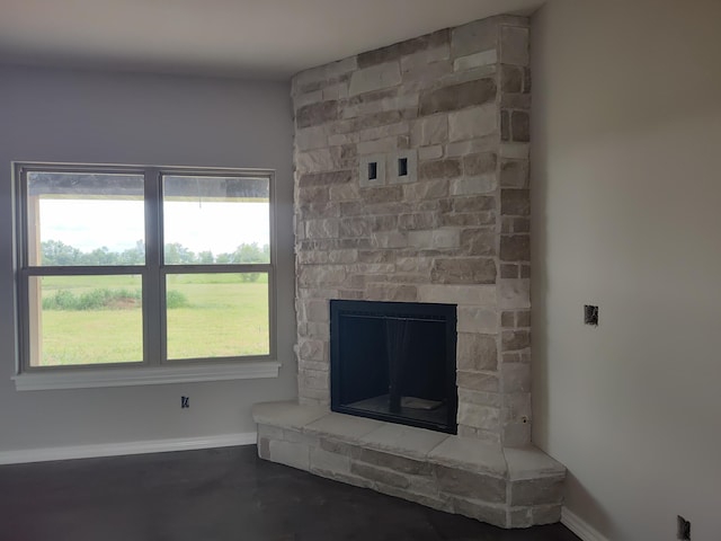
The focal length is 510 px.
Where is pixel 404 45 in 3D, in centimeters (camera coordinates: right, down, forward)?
(29, -148, 334)

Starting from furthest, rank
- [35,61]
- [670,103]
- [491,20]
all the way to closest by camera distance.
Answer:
1. [35,61]
2. [491,20]
3. [670,103]

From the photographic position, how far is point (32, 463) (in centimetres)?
367

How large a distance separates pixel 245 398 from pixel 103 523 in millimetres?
1366

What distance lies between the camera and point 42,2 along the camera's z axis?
8.98 feet

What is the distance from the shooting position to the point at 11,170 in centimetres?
369

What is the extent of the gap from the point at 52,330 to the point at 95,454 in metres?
0.99

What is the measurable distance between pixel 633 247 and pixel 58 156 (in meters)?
3.81

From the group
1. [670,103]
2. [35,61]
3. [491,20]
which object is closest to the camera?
[670,103]

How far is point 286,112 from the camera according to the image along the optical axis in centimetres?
405

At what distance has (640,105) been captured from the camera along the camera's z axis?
2168mm

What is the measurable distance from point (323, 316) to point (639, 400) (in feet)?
7.27

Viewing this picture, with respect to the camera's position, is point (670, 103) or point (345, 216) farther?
point (345, 216)

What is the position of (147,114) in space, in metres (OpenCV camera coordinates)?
(-1.62, -1.18, 3.85)

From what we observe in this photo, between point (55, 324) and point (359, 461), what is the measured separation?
253 centimetres

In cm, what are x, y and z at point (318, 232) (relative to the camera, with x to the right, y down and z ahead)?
(-32, -28, 380)

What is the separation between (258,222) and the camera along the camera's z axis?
13.6 ft

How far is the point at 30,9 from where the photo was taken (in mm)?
2805

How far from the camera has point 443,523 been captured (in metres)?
2.82

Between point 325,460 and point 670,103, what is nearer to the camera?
point 670,103

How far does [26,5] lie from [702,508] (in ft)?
13.1

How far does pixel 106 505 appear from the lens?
120 inches

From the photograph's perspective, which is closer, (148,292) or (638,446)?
(638,446)
